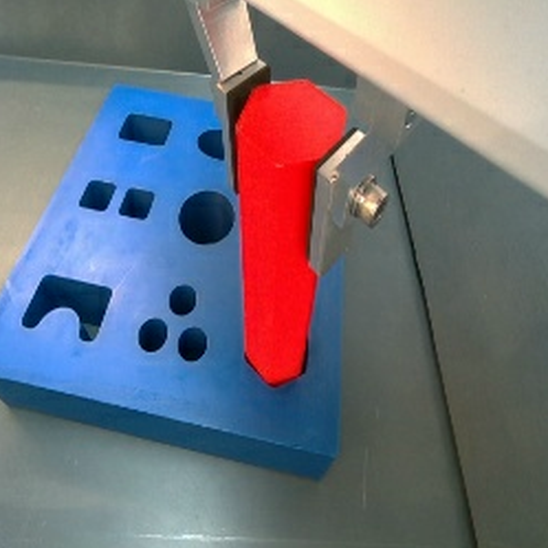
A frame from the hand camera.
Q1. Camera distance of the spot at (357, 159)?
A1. 109 mm

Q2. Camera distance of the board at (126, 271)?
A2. 240 mm

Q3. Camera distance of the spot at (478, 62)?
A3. 62 mm

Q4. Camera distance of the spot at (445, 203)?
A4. 322 mm

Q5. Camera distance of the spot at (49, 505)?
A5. 216 mm

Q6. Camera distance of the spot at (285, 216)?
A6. 125 mm

